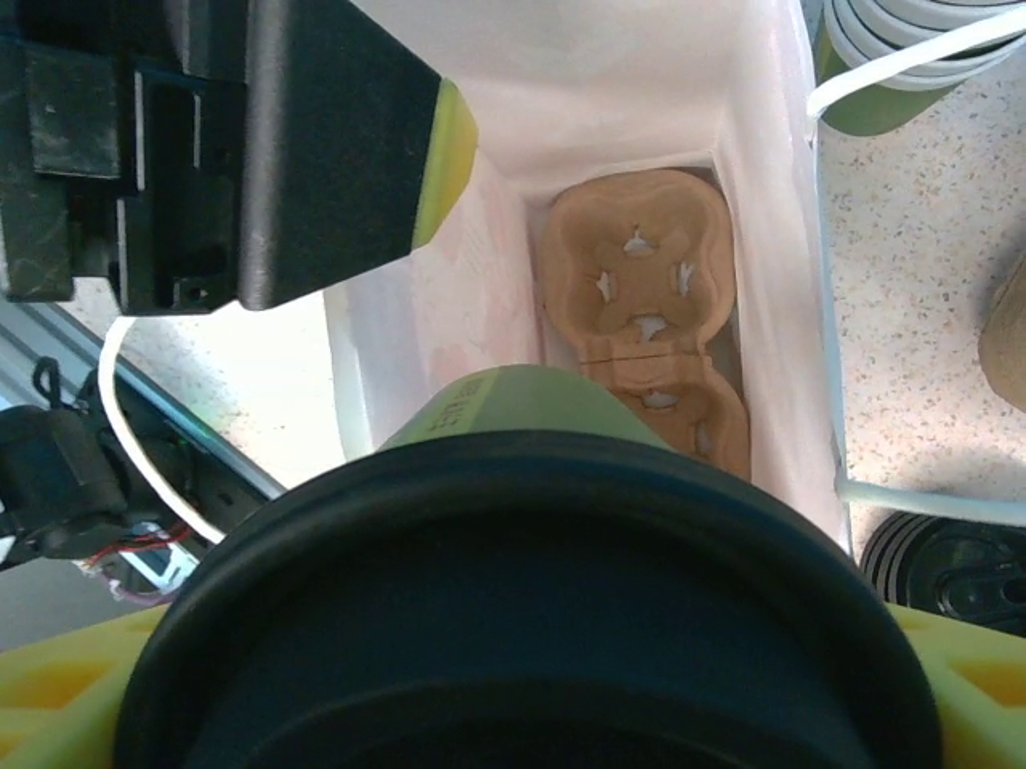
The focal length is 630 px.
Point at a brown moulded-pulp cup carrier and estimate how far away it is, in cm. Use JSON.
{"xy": [642, 305], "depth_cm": 37.9}
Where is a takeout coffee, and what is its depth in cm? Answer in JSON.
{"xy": [497, 409], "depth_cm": 9.4}
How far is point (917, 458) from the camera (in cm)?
35.9
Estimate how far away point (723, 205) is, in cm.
33.6
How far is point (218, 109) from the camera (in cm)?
10.6
